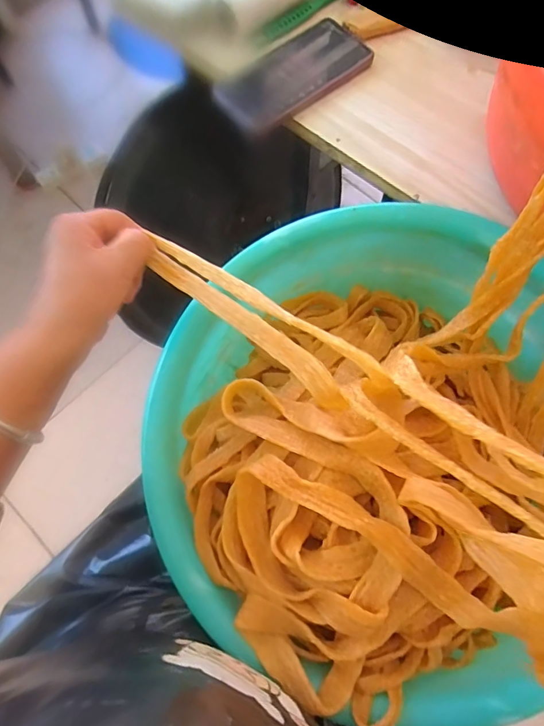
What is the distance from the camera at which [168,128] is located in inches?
27.68

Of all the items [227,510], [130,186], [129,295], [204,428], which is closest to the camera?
[129,295]

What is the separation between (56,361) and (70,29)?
6.111ft

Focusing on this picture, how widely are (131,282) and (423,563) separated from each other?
300mm

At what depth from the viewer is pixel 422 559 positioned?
0.34 meters

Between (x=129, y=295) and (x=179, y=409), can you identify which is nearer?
(x=129, y=295)

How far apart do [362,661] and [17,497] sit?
38.36 inches

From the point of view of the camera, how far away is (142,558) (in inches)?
18.05

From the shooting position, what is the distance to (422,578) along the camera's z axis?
0.34m

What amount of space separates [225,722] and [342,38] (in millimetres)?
599

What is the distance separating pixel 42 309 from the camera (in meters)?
0.30

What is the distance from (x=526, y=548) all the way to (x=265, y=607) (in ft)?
0.68

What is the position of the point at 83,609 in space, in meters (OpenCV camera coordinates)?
(-0.176, 0.229, 0.424)

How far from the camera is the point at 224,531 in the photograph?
38.2 cm

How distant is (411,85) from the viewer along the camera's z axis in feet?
1.60

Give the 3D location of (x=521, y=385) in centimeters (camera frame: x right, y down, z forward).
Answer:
(23.8, 2.1, 43.4)

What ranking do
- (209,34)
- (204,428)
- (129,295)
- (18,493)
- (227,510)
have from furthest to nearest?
(18,493) > (209,34) > (204,428) > (227,510) > (129,295)

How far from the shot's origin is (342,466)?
14.27 inches

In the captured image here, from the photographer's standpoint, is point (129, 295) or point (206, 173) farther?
point (206, 173)

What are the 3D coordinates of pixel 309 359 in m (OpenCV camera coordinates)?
(0.023, -0.002, 0.273)

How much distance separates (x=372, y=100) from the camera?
479mm

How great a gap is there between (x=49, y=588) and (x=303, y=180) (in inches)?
25.98

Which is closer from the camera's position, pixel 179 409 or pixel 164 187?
pixel 179 409
